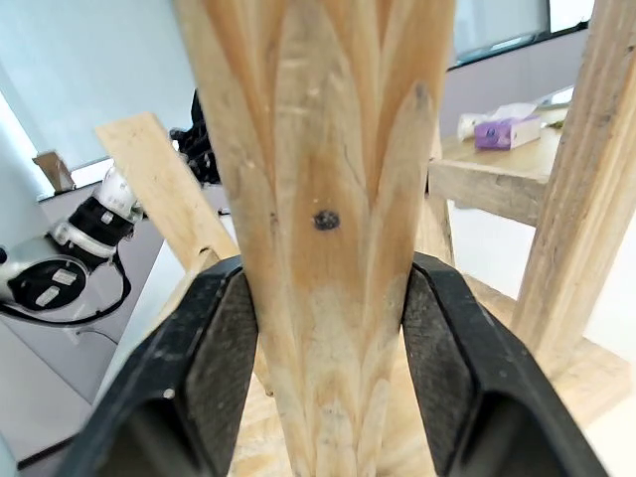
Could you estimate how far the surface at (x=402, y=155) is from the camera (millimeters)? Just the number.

61

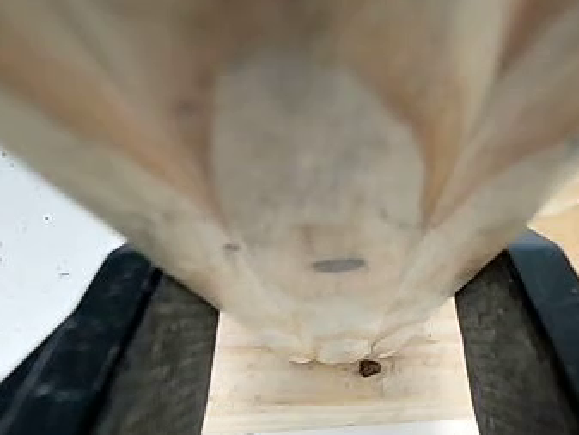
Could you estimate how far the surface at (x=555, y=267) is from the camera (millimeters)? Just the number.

66

